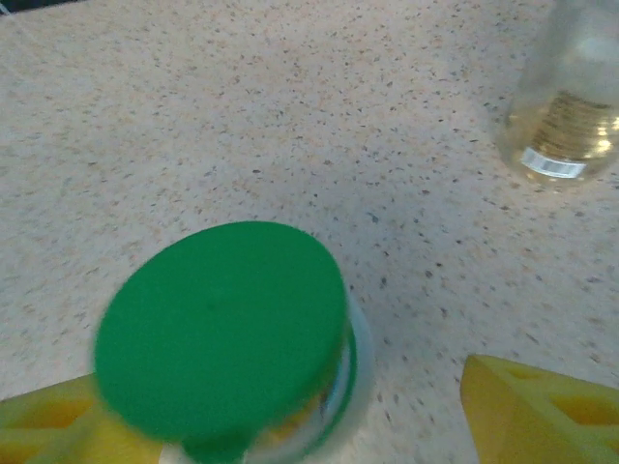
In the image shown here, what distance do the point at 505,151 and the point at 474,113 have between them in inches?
1.26

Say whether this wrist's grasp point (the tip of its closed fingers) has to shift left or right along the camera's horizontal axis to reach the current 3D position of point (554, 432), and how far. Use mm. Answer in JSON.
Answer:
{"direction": "right", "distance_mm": 37}

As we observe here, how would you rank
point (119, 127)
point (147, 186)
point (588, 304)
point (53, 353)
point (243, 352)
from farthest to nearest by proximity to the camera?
1. point (119, 127)
2. point (147, 186)
3. point (53, 353)
4. point (588, 304)
5. point (243, 352)

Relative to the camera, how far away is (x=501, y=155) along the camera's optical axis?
18.3 cm

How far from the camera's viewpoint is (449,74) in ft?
0.691

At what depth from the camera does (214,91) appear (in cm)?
24.0

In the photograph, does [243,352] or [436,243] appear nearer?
[243,352]

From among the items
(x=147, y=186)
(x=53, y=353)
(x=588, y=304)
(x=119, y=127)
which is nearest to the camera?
(x=588, y=304)

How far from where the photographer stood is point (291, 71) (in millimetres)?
235

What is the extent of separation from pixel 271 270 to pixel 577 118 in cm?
13.3

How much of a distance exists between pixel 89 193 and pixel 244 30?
149 mm

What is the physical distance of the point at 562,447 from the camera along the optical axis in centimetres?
5.8

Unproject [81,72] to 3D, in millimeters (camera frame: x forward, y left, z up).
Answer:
(274, 168, 119)

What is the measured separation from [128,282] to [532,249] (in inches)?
6.41

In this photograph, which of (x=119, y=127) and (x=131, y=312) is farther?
(x=119, y=127)

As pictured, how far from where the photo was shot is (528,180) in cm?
17.8

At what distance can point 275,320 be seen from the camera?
0.061 metres

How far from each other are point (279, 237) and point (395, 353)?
11.0 cm

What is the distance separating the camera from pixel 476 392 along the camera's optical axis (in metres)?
0.086

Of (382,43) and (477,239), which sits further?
(382,43)

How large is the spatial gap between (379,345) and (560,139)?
0.110 meters

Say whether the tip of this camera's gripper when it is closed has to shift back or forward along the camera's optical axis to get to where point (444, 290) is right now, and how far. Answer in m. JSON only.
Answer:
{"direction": "forward", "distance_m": 0.073}

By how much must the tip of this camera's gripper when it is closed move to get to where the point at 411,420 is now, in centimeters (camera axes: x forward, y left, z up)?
(5.6, -3.8, -3.9)

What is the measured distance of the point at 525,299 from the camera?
0.158 meters

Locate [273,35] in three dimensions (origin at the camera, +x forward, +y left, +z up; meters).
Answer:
(0.251, 0.025, 0.134)

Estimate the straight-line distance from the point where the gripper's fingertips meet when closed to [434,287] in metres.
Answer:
0.092

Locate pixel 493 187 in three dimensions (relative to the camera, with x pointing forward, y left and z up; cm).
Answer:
(18.0, -8.7, 2.3)
